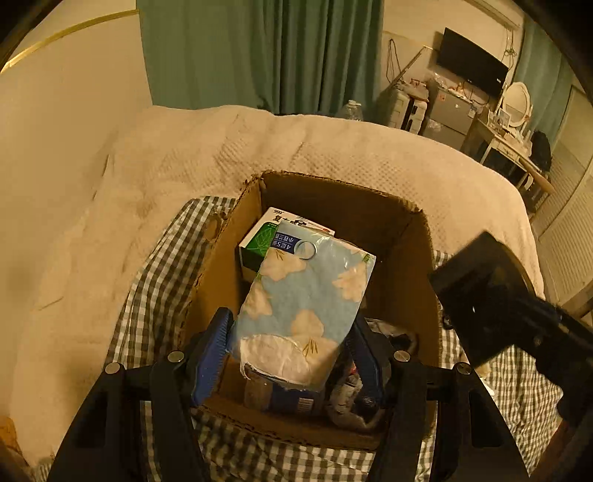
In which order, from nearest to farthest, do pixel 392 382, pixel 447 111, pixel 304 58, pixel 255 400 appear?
pixel 392 382 → pixel 255 400 → pixel 447 111 → pixel 304 58

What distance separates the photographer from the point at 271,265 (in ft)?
0.369

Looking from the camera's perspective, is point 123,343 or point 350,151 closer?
point 123,343

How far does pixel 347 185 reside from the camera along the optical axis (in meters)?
0.266

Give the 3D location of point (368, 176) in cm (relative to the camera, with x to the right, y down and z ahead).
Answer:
(16.1, -15.1, 42.2)

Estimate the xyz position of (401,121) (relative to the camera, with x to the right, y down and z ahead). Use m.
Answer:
(0.887, -1.027, 1.412)

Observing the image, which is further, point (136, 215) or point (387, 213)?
point (136, 215)

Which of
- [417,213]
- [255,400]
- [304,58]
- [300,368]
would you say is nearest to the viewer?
[300,368]

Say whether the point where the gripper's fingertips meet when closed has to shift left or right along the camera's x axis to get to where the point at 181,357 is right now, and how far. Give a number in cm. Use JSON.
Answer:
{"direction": "left", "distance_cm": 4.1}

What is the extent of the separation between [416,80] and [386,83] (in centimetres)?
28.0

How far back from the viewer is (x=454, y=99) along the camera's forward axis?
109.9 cm

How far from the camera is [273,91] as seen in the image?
1.699 meters

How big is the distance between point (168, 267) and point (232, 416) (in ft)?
0.863

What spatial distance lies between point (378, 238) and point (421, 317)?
0.144m

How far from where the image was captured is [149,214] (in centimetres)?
39.9

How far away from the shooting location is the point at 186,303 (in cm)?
30.8

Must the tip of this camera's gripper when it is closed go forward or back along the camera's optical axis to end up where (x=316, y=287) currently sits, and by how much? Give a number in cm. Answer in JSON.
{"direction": "back", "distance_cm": 2.4}

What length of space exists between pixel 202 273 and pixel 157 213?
0.289 metres

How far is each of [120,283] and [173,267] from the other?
11.3cm

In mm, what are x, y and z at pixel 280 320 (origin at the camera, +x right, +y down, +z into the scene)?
(-4, 32, 102)

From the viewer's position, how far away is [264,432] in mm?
129

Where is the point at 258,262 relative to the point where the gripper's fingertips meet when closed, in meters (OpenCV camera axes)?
(-0.034, -0.022, 0.123)

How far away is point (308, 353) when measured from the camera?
9.7 centimetres

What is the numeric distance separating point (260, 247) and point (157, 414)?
212mm

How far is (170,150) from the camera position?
0.490m

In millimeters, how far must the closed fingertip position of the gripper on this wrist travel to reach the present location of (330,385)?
131

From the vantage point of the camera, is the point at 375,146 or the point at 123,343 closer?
the point at 123,343
